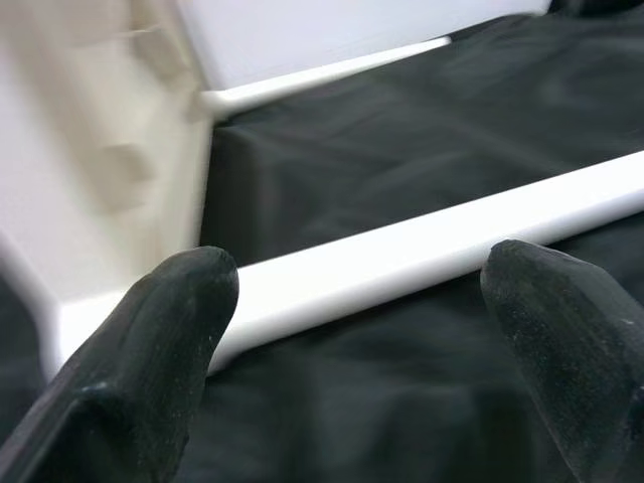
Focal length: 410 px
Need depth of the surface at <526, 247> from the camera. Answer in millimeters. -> 89
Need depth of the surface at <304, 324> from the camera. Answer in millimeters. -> 176
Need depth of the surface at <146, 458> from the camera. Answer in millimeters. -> 62
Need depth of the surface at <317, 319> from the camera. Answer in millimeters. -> 177
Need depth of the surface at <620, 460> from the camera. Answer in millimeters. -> 60
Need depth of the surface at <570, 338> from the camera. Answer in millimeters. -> 69
